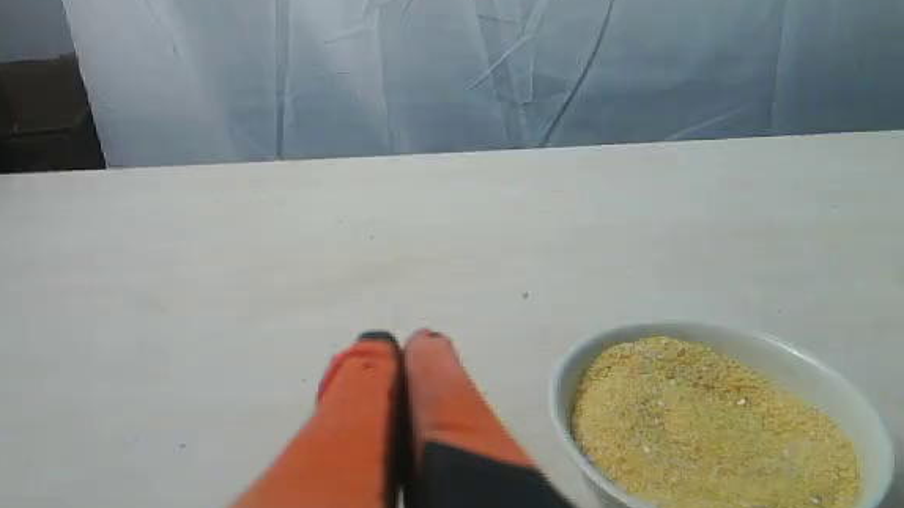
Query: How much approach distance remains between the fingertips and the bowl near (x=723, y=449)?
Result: 151 mm
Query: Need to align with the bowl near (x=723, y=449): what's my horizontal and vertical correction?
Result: 127 mm to the right, then 136 mm down
